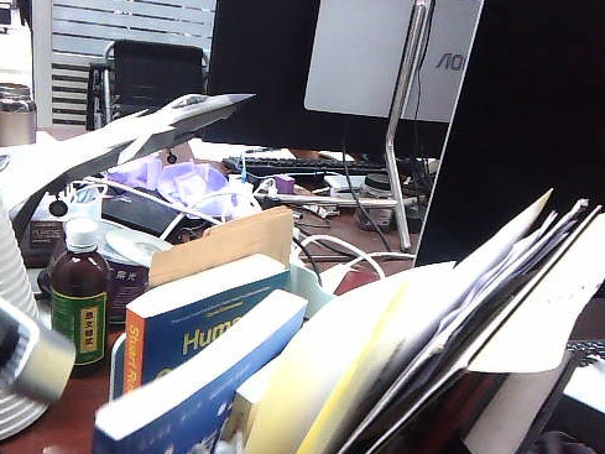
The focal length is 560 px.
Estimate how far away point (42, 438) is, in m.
0.548
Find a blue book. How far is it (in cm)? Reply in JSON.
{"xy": [175, 319], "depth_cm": 37.5}
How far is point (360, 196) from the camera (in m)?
1.208
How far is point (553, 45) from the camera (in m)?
0.538
